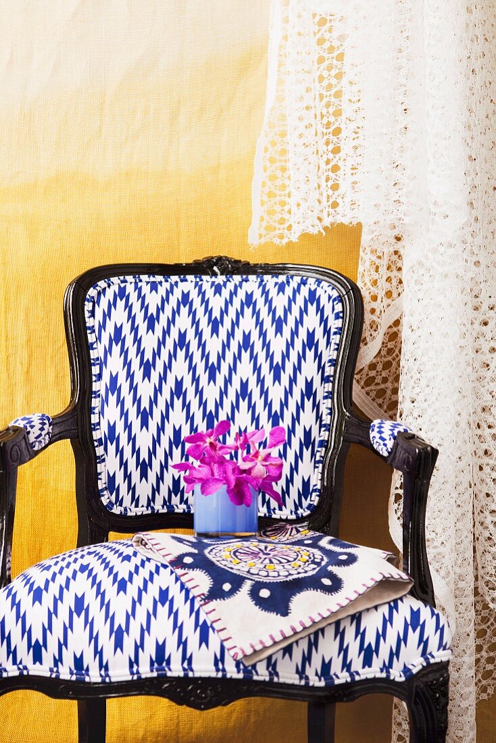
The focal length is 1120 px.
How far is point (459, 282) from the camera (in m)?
1.815
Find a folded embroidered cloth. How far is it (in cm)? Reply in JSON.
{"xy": [276, 581], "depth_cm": 151.3}
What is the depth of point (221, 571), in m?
1.526
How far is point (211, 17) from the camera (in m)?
2.180
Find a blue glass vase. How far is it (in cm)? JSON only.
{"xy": [224, 515], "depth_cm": 177.2}
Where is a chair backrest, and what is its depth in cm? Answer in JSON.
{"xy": [209, 372], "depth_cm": 199.0}
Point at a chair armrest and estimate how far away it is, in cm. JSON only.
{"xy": [414, 488], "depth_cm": 163.8}
